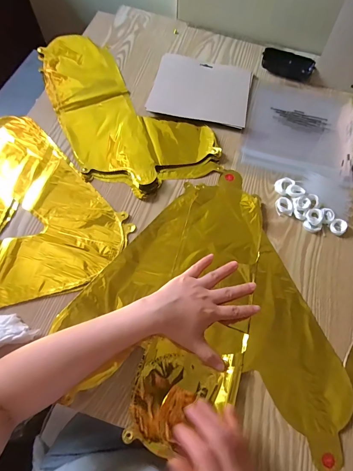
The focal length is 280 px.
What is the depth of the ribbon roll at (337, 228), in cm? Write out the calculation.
Edges: (331, 222), (345, 232)
Real size ≈ 2.8 cm
Size in the image = √((345 − 331)² + (232 − 222)²) = 17 px
Distance = focal length × real size ÷ size in the image = 280 × 2.8 ÷ 17 = 46.1 cm
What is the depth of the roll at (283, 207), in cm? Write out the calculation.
Edges: (284, 196), (284, 215)
Real size ≈ 3.1 cm
Size in the image = 215 − 196 = 19 px
Distance = focal length × real size ÷ size in the image = 280 × 3.1 ÷ 19 = 45.7 cm
